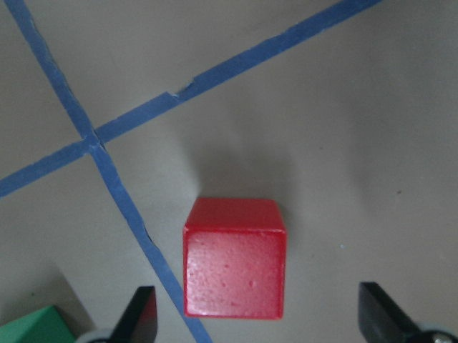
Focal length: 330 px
If someone pokes the right side of the red block at 234,237 from the camera's perspective, does it slide farther or closer with respect to the green block at 41,326?
Closer
If I drag the green block at 41,326 straight toward the red block at 234,237, which way does it move in the image, right or left?
Right
When handing tools across in bottom-to-top image order, which of the green block at 41,326 or the red block at 234,237 passes over last?
The red block
To crop the red block at 234,237 out of the photo while keeping the green block at 41,326, which edge should you trim from: top or bottom?
Top
